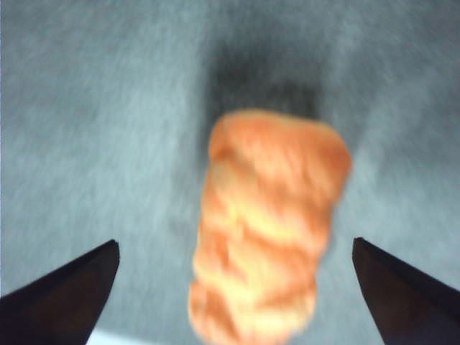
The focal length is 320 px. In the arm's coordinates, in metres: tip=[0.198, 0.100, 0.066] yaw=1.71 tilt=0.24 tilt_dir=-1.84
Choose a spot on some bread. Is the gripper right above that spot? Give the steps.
Bread: at (267, 226)
Spot straight below the gripper: (239, 246)
Gap right in the picture ~ 0.010 m
Gap up in the picture ~ 0.009 m
Picture right, in the arm's axes = (cos(yaw), sin(yaw)) = (cos(1.71), sin(1.71)) = (-0.139, 0.990)
Picture up, in the arm's axes = (-sin(yaw), cos(yaw)) = (-0.990, -0.139)
Move = gap right * picture right + gap up * picture up = 0.010 * (-0.139, 0.990) + 0.009 * (-0.990, -0.139) = (-0.010, 0.009) m
New position = tip + move = (0.198, 0.100) + (-0.010, 0.009) = (0.188, 0.109) m
Length of the move = sqrt((-0.010)**2 + 0.009**2) = 0.013 m
Lined up (within 0.02 m)? 0.013 < 0.02, so yes
